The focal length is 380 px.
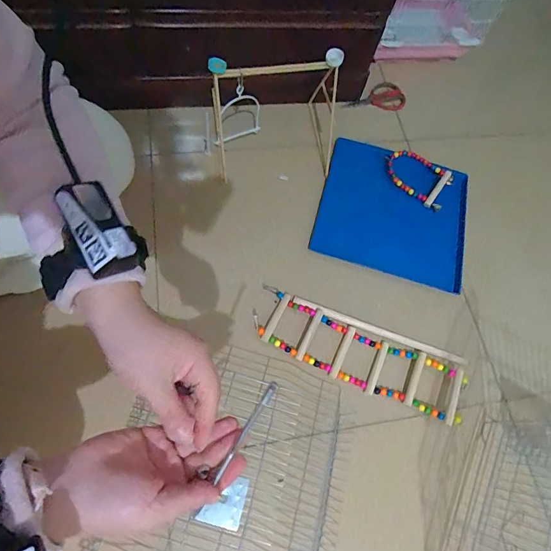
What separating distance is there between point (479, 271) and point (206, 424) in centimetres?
116.9

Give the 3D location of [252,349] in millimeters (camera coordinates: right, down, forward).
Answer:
(-41, 130, 664)

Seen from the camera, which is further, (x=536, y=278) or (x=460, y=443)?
(x=536, y=278)

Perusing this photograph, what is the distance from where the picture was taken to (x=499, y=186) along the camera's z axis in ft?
3.469

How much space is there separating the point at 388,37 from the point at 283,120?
0.337m

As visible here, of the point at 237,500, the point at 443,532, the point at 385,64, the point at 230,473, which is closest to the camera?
the point at 230,473

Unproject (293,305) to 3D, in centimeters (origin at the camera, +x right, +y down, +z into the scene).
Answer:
(3.3, 5.5, 69.8)

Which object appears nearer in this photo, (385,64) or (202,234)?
(202,234)

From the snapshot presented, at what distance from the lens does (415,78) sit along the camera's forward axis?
3.448 ft

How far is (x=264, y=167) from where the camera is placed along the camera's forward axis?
2.670 ft

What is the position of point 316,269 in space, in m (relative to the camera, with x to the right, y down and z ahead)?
(0.080, -0.011, 0.727)

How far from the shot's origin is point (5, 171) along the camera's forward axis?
1.014ft

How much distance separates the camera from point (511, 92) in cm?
106.4

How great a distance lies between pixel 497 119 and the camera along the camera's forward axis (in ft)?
3.635

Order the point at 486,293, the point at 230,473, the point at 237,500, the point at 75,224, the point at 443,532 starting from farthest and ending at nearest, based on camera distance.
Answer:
1. the point at 486,293
2. the point at 443,532
3. the point at 237,500
4. the point at 230,473
5. the point at 75,224

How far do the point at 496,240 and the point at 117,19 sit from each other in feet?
3.726

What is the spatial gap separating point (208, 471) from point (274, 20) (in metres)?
0.727

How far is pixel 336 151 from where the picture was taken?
872 millimetres

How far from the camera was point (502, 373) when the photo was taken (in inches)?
28.51

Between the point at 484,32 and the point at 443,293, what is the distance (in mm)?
664

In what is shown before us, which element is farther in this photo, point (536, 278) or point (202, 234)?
point (536, 278)

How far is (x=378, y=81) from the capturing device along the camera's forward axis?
988mm

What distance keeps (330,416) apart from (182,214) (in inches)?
18.60
